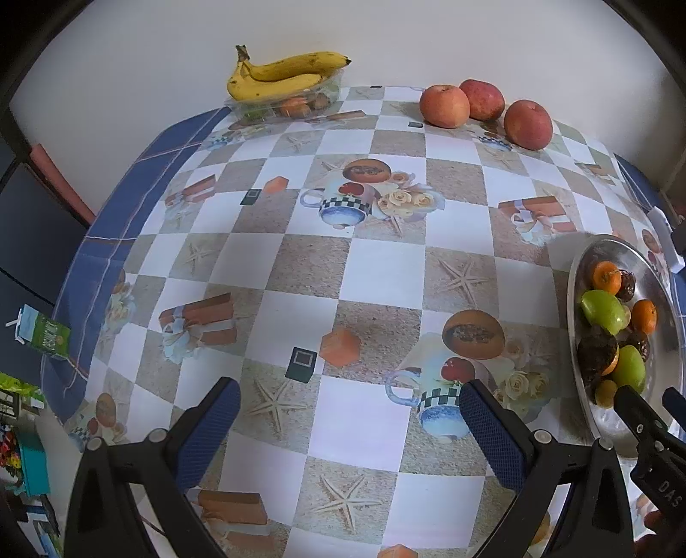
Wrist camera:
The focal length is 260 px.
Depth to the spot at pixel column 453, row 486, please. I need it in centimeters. 14.5 centimeters
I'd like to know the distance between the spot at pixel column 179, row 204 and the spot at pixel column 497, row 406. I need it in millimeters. 404 millimeters
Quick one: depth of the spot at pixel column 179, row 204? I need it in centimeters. 29.8 centimeters
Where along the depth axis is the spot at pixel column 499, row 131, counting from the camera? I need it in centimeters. 29.4 centimeters
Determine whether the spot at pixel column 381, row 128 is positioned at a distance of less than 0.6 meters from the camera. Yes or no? yes
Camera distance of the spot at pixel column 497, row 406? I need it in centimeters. 8.2 centimeters
